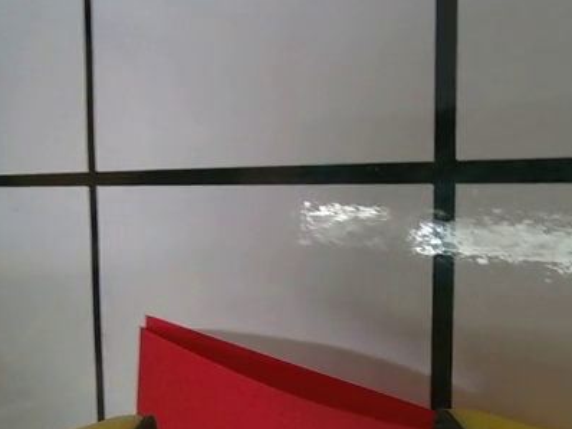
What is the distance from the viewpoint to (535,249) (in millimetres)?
90

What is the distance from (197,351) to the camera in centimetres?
13.4

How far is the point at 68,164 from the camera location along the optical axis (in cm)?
16.2

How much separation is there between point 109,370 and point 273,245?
0.226 ft

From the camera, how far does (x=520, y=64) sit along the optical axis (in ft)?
0.296

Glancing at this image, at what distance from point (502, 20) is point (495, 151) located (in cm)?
2.1

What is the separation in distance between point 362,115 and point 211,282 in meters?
0.053

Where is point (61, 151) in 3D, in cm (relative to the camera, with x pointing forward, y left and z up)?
(16.4, 6.5, 1.8)

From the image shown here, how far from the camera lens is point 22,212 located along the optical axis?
0.178m

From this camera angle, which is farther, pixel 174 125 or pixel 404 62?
pixel 174 125

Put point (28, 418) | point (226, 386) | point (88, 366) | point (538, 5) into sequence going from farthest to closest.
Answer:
point (28, 418) → point (88, 366) → point (226, 386) → point (538, 5)

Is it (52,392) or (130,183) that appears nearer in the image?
(130,183)

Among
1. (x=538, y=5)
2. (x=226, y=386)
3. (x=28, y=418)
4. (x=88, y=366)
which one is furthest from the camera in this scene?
(x=28, y=418)

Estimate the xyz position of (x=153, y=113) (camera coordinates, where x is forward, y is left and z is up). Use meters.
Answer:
(0.141, 0.033, 0.025)

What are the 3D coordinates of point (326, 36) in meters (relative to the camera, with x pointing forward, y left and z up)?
(0.111, -0.008, 0.034)

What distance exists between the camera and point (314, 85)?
0.113 meters

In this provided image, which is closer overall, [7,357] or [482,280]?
[482,280]

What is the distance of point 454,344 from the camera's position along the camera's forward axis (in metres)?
0.099

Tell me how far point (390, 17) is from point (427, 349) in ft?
0.196

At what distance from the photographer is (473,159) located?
0.313ft

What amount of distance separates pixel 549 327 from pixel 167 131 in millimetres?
94

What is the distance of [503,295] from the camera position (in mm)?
93

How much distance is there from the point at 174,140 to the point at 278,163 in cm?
3.2
